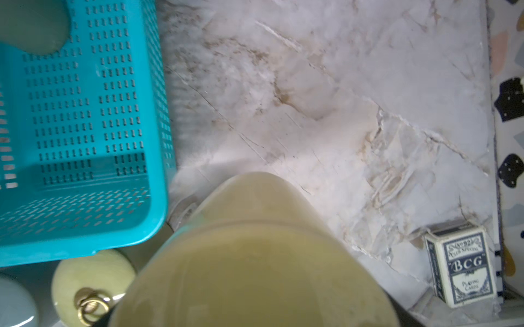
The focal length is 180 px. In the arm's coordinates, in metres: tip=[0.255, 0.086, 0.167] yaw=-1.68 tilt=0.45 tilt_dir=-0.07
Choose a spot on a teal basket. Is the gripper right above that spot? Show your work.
Teal basket: pixel (88, 156)
Going straight down, the gripper lands at: (261, 200)
Error right in the picture ≈ -0.229 m
Error up in the picture ≈ 0.054 m
Picture right, in the arm's axes = (cos(yaw), sin(yaw)) = (cos(-1.68), sin(-1.68)) = (-0.109, -0.994)
Picture up, in the arm's axes = (-sin(yaw), cos(yaw)) = (0.994, -0.109)
Move = error right × picture right + error up × picture up = -0.229 × (-0.109, -0.994) + 0.054 × (0.994, -0.109) = (0.079, 0.222) m
Goal = tip + move = (0.255, 0.086) + (0.079, 0.222) = (0.334, 0.308) m
Distance to move = √(0.079² + 0.222²) = 0.236 m
Lined up (within 0.02 m)? 0.236 ≥ 0.02, so no
